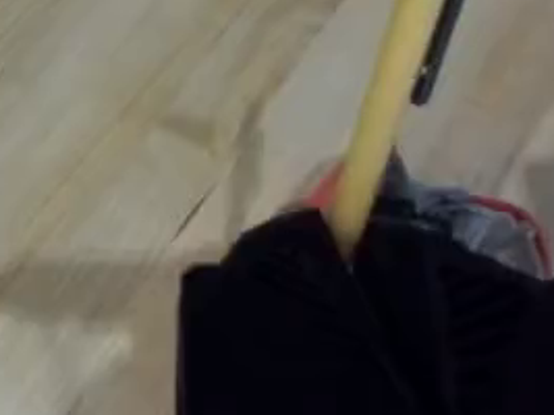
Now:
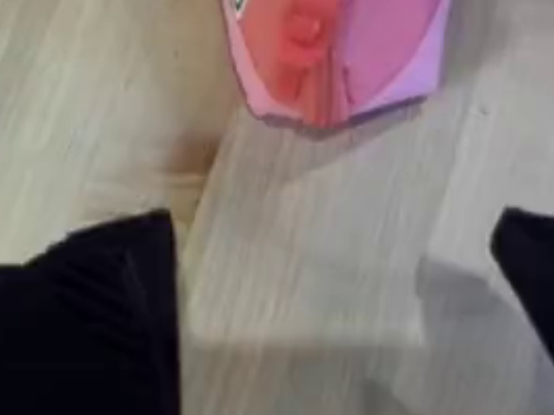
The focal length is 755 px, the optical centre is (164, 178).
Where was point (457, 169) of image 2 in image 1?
out of view
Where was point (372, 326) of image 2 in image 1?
out of view
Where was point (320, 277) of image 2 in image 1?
out of view
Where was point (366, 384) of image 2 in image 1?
out of view
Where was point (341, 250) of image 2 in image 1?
out of view
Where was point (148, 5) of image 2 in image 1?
out of view
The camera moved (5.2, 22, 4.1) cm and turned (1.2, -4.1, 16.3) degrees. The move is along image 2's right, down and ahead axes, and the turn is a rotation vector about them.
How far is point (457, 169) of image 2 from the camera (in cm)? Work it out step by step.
Same point in image 1: out of view, so can't triangulate
Depth ≈ 30.2 cm
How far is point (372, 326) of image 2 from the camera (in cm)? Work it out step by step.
Same point in image 1: out of view, so can't triangulate
Depth ≈ 28.8 cm
